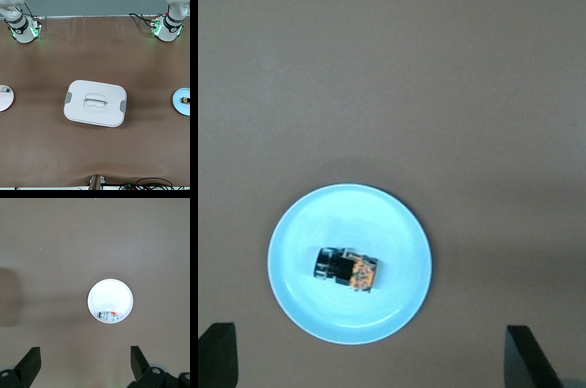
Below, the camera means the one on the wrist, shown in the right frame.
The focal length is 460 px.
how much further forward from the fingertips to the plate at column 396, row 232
0.360 m

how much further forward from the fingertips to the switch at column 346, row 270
0.335 m

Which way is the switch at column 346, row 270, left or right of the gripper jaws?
left

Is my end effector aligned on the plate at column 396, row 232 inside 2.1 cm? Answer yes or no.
no

